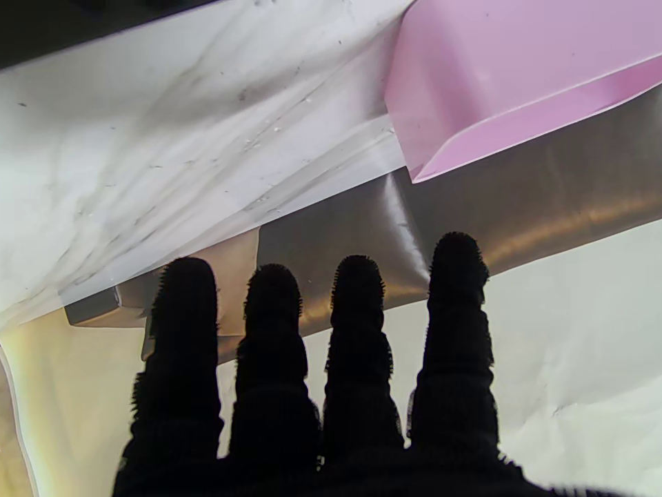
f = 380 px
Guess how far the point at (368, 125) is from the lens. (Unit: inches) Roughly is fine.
The camera is 11 inches from the point at (368, 125).

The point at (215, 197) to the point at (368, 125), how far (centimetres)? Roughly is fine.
Around 14 centimetres.

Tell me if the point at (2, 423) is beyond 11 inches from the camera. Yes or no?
Yes

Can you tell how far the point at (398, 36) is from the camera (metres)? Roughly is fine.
The depth is 0.18 metres.

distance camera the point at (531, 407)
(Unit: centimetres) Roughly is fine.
Roughly 47 centimetres from the viewpoint.

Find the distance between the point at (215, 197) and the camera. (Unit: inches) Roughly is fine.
Depth: 13 inches.

